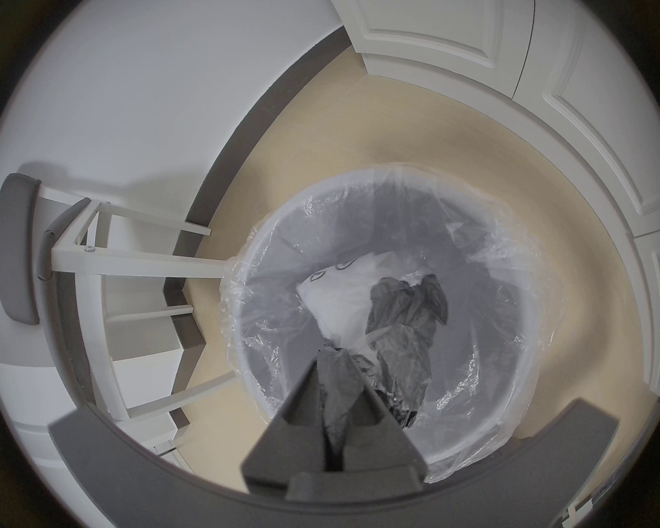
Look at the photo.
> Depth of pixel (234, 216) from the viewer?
524 millimetres
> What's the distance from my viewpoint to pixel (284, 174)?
451 millimetres
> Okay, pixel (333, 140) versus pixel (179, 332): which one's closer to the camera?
Pixel (333, 140)
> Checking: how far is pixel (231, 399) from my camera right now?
492 millimetres
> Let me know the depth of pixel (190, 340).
524 millimetres
